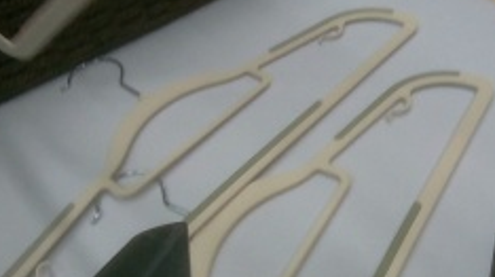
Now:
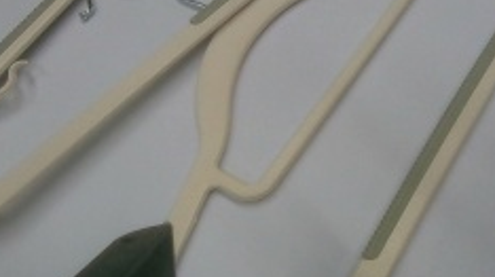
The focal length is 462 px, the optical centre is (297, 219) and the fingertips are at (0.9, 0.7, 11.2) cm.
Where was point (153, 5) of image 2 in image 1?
[145, 210]
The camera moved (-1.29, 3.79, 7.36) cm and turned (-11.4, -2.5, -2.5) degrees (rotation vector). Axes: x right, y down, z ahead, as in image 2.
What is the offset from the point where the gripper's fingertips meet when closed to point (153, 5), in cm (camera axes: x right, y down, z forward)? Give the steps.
In image 1: (145, 210)
Lens distortion: small
Without the rotation = (145, 210) rotated by (11.4, 2.5, 2.5) degrees = (166, 111)
Disparity in y = 111 - 5 = 106 px
Pixels from centre = 111 - 219 = -108 px
Depth = (focal length · move down - pixels from centre · move ahead) / disparity = (462 · 3.79 - (-108) · 7.36) / 106 = (1750.98 - (-794.88)) / 106 = 2545.86 / 106 = 24.0 cm
Right of the camera ≈ -7.6 cm
Down from the camera ≈ -11.3 cm
From the fingertips = (right, down, depth) - fingertips = (-7.6, -11.3, 24.0) - (0.9, 0.7, 11.2) = (-8.5, -12.0, 12.8) cm
Is that point where the fingertips would close? no
